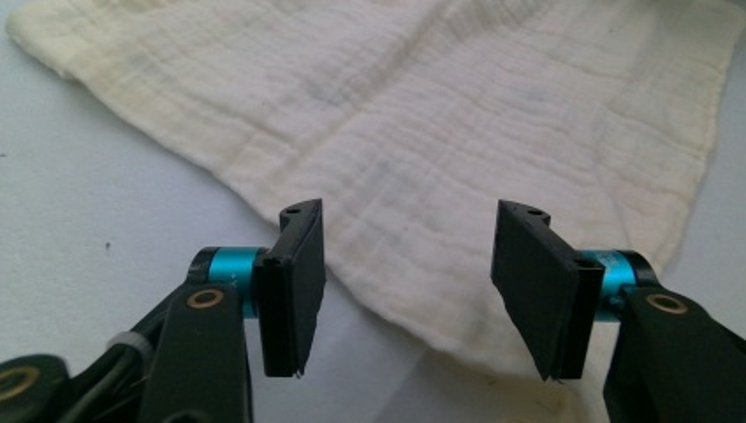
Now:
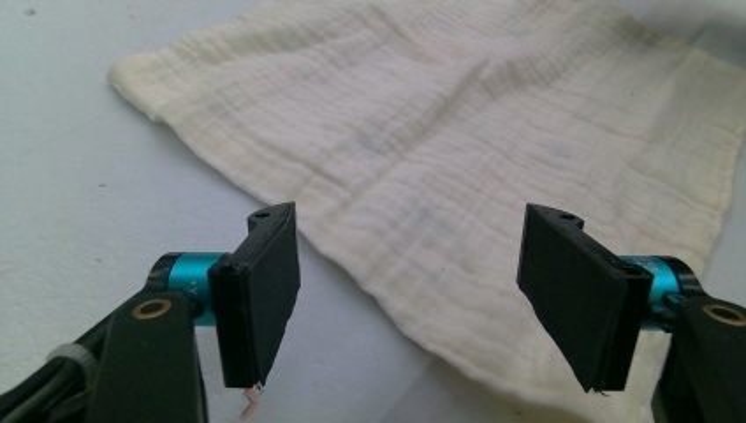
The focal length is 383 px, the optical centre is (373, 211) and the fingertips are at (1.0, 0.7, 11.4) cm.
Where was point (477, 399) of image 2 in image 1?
[444, 371]
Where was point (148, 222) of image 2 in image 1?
[61, 196]
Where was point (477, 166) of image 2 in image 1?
[443, 114]
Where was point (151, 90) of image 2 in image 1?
[61, 42]
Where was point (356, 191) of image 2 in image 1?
[304, 147]
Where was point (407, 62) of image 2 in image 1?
[363, 4]
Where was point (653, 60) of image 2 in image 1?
out of view
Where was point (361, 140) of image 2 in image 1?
[311, 90]
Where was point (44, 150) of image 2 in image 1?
out of view
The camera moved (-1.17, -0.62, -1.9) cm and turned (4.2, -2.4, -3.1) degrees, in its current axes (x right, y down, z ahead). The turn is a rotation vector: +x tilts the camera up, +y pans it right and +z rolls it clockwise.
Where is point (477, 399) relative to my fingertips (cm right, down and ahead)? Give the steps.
In image 1: (444, 371)
Lens distortion: small
With the camera's turn undone = (444, 371) rotated by (-4.2, 2.4, 3.1) degrees = (454, 411)
Disparity in x = 454 - 477 = -23 px
Pixels from centre = 454 - 373 = 81 px
Depth = (focal length * move right - pixels from centre * move ahead) / disparity = (383 * (-1.17) - 81 * (-1.9)) / (-23) = (-448.11 - (-153.9)) / (-23) = -294.21 / (-23) = 12.8 cm
Right of the camera = (x - centre x) * depth / focal length = (477 - 373) * 12.8 / 383 = 3.5 cm
Down from the camera = (y - centre y) * depth / focal length = (399 - 211) * 12.8 / 383 = 6.3 cm
Offset = (right, down, depth) - fingertips = (3.5, 6.3, 12.8) - (1.0, 0.7, 11.4) = (2.5, 5.6, 1.4) cm
Would the fingertips close on that exact spot? no
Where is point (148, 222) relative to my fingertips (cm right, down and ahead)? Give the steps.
In image 1: (61, 196)
Lens distortion: small
With the camera's turn undone = (61, 196) rotated by (-4.2, 2.4, 3.1) degrees = (88, 208)
Disparity in x = 88 - 148 = -60 px
Pixels from centre = 88 - 373 = -285 px
Depth = (focal length * move right - pixels from centre * move ahead) / disparity = (383 * (-1.17) - (-285) * (-1.9)) / (-60) = (-448.11 - 541.5) / (-60) = -989.61 / (-60) = 16.5 cm
Right of the camera = (x - centre x) * depth / focal length = (148 - 373) * 16.5 / 383 = -9.7 cm
Down from the camera = (y - centre y) * depth / focal length = (222 - 211) * 16.5 / 383 = 0.5 cm
Offset = (right, down, depth) - fingertips = (-9.7, 0.5, 16.5) - (1.0, 0.7, 11.4) = (-10.7, -0.2, 5.1) cm
Would the fingertips close on that exact spot? no
